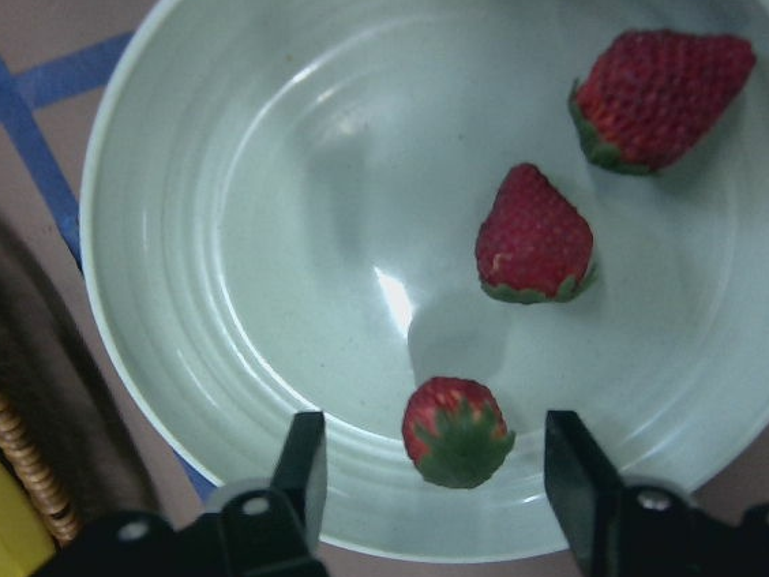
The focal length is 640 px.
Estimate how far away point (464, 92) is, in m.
0.163
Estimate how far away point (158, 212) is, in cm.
17.2
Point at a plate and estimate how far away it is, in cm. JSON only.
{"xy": [312, 130], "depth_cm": 16.8}
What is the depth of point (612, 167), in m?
0.154
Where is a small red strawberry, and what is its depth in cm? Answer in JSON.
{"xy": [655, 93], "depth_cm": 13.8}
